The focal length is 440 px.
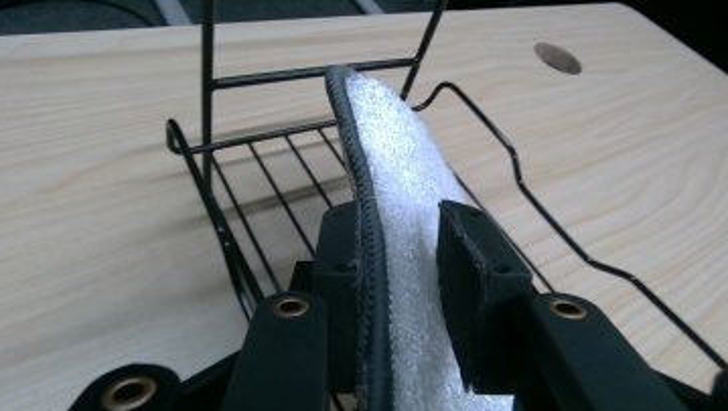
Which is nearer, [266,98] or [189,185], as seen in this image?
[189,185]

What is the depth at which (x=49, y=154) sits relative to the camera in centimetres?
20.1

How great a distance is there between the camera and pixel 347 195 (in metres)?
0.236

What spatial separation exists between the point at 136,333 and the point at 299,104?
160 millimetres

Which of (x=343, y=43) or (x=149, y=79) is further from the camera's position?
(x=343, y=43)

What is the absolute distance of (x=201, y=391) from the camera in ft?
0.204

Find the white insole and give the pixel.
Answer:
(408,217)

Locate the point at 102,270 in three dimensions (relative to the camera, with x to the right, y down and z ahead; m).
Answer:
(-0.105, 0.026, 0.175)

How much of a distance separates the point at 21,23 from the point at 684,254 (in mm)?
1656

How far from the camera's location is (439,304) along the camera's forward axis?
10.0cm

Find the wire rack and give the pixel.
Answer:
(238, 239)

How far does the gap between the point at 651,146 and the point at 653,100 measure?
85 mm

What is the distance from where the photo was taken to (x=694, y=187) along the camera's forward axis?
0.341m

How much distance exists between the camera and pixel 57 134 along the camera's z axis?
20.9cm

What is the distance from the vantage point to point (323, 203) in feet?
0.749

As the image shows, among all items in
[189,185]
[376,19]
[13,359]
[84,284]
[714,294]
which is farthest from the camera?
[376,19]

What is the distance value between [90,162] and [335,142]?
0.409 feet

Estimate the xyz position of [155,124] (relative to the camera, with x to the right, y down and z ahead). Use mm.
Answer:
(-109, -42, 229)

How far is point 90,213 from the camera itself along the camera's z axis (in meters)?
0.188
